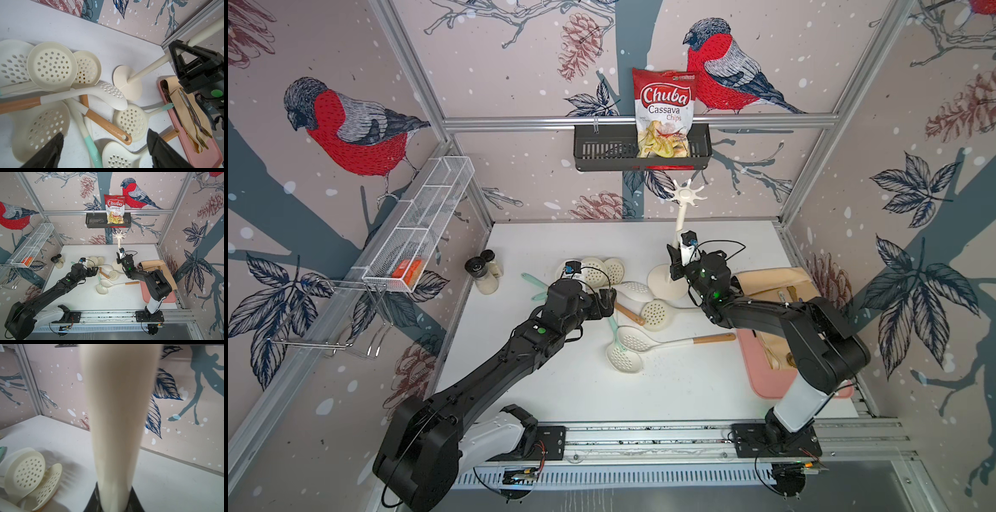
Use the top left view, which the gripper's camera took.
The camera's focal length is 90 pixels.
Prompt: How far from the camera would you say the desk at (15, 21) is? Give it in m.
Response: 0.250 meters

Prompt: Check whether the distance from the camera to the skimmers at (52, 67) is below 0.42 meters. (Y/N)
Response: Y

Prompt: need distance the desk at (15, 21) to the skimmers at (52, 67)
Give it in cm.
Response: 19.5 centimeters

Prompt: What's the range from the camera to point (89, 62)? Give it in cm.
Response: 26.6 centimeters

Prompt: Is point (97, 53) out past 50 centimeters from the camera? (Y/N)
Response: N

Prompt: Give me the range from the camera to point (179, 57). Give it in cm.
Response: 23.9 centimeters

